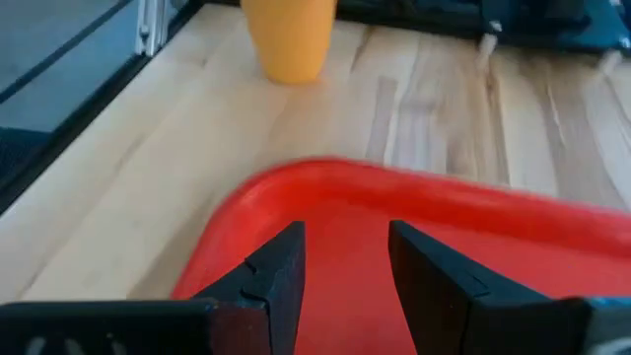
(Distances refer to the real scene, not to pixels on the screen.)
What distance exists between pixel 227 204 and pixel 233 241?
0.02m

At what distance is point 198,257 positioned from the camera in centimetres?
16.1

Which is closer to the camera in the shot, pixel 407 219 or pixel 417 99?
pixel 407 219

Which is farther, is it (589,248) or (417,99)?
(417,99)

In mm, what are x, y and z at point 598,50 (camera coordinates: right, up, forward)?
(247, 114, 284)

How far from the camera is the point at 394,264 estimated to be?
99 millimetres

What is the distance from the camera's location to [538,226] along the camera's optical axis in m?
0.19

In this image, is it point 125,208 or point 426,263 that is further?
point 125,208

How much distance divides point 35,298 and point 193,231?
3.36 inches

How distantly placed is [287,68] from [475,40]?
0.20 meters

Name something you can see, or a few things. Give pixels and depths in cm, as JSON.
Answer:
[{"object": "cup", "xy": [287, 36], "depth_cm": 23.8}]

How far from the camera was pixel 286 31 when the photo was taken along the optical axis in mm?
234

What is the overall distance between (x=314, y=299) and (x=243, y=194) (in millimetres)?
70

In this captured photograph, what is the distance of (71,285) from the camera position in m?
0.17

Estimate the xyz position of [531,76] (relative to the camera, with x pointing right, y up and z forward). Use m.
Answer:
(0.192, 0.093, 0.290)

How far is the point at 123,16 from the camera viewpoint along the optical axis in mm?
343

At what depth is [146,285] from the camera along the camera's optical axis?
0.18m

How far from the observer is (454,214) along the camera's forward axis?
19.5 cm
